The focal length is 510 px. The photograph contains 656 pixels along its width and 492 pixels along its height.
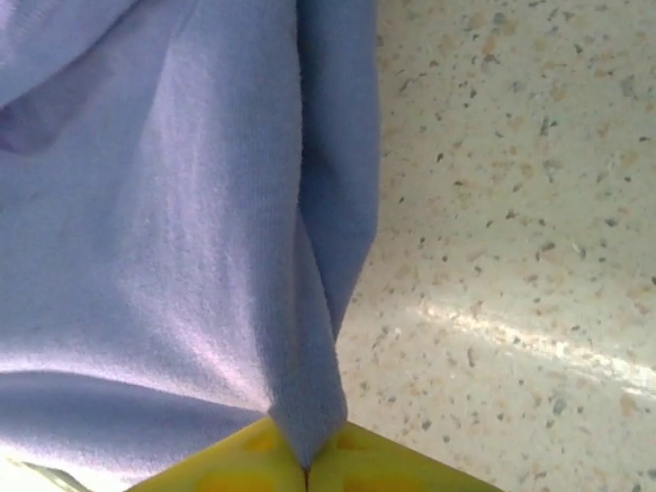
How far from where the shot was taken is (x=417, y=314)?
0.526 ft

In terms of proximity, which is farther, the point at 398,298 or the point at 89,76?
the point at 89,76

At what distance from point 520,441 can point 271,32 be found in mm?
132

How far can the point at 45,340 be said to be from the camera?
0.169m

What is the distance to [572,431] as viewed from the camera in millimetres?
145

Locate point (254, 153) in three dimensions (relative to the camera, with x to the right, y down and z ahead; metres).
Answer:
(-0.015, -0.019, 0.106)

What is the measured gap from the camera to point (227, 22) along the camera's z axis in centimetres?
11.5

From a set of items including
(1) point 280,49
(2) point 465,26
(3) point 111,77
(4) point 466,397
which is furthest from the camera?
(3) point 111,77

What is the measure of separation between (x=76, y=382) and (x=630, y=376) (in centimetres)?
16.7

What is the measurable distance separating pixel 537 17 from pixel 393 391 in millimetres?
116

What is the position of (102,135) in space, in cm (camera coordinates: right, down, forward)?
(-8.3, -4.1, 18.5)

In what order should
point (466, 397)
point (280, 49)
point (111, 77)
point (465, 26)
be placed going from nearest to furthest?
1. point (280, 49)
2. point (465, 26)
3. point (466, 397)
4. point (111, 77)

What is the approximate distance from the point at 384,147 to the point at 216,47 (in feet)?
0.194

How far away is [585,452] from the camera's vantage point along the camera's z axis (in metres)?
0.145

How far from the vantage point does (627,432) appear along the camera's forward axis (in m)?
0.138

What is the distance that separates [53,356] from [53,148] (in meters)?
0.083

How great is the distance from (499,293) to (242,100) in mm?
88

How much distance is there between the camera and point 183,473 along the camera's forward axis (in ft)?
0.227

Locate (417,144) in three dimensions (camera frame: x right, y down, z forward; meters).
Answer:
(0.025, -0.029, 0.149)

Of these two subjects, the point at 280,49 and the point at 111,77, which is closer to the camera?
the point at 280,49

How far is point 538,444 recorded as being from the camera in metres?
0.150

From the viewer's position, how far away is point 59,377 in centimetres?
17.1

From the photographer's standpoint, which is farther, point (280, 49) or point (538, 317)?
point (538, 317)
